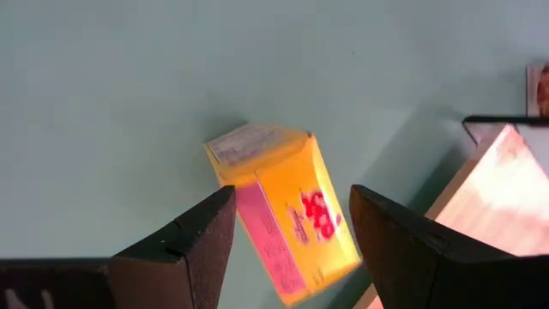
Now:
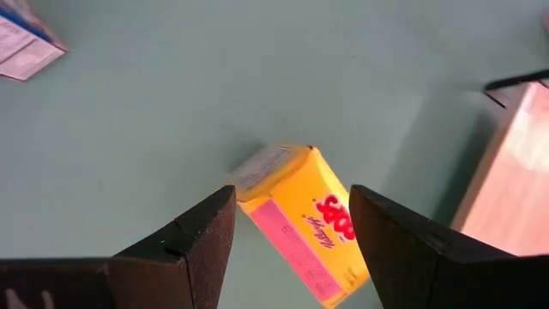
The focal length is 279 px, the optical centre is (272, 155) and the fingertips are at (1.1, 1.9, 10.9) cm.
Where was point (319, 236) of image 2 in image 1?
[296, 230]
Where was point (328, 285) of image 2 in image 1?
[293, 281]
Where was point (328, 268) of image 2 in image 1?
[298, 264]
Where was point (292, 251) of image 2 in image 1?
[265, 240]
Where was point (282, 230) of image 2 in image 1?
[261, 217]
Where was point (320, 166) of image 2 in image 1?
[314, 157]
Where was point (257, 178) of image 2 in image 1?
[242, 156]
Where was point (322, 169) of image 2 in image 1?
[315, 161]
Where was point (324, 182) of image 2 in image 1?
[315, 175]
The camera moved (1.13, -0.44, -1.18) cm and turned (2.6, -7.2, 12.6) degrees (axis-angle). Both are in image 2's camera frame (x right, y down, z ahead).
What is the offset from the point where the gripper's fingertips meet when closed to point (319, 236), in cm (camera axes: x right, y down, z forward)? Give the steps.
Same point in image 1: (296, 230)
Lens distortion: small
With the camera's turn undone = (296, 230) rotated by (-2.6, 7.2, -12.6) degrees = (350, 234)
Disparity in x = 350 - 319 = 31 px
Pixels from centre = 350 - 272 = 78 px
Depth = (focal length * move right - pixels from centre * move ahead) / disparity = (279 * 1.13 - 78 * (-1.18)) / 31 = (315.27 - (-92.04)) / 31 = 407.31 / 31 = 13.1 cm
Right of the camera = (x - centre x) * depth / focal length = (319 - 272) * 13.1 / 279 = 2.2 cm
Down from the camera = (y - centre y) * depth / focal length = (236 - 155) * 13.1 / 279 = 3.8 cm
From the fingertips = (right, down, depth) - fingertips = (2.2, 3.8, 13.1) - (1.1, 1.9, 10.9) = (1.1, 1.9, 2.2) cm
Between the fingers? no
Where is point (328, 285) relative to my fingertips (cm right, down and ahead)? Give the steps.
Same point in image 1: (293, 281)
Lens distortion: small
With the camera's turn undone = (293, 281) rotated by (-2.6, 7.2, -12.6) degrees = (359, 288)
Disparity in x = 359 - 328 = 31 px
Pixels from centre = 359 - 272 = 87 px
Depth = (focal length * move right - pixels from centre * move ahead) / disparity = (279 * 1.13 - 87 * (-1.18)) / 31 = (315.27 - (-102.66)) / 31 = 417.93 / 31 = 13.5 cm
Right of the camera = (x - centre x) * depth / focal length = (328 - 272) * 13.5 / 279 = 2.7 cm
Down from the camera = (y - centre y) * depth / focal length = (285 - 155) * 13.5 / 279 = 6.3 cm
From the fingertips = (right, down, depth) - fingertips = (2.7, 6.3, 13.5) - (1.1, 1.9, 10.9) = (1.6, 4.4, 2.6) cm
Between the fingers? no
